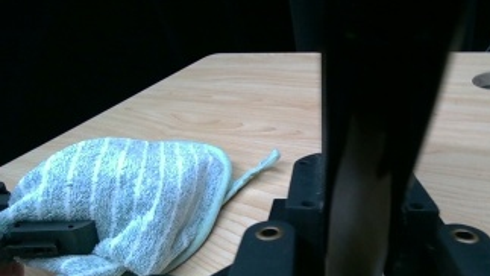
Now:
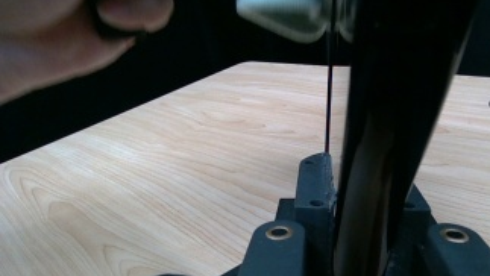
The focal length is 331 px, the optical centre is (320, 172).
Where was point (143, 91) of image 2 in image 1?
[104, 94]
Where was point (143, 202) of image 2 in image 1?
hidden
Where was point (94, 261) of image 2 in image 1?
out of view
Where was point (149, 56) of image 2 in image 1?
[106, 55]
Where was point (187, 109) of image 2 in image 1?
[155, 113]
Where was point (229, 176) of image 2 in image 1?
hidden
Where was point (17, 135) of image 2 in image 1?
out of view
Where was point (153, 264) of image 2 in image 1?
out of view
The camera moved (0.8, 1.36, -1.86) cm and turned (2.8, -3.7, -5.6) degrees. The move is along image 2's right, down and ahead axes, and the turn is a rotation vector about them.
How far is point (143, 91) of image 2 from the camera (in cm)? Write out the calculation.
In image 1: (104, 94)
Lens distortion: small
With the camera's turn undone = (104, 94) rotated by (-2.8, 3.7, 5.6) degrees = (143, 95)
Disparity in y = 95 − 91 = 4 px, too small to triangulate
Depth by eye ≈ 112.4 cm
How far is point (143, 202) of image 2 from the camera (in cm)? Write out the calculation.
In image 1: hidden, so can't triangulate
Depth by eye ≈ 31.7 cm
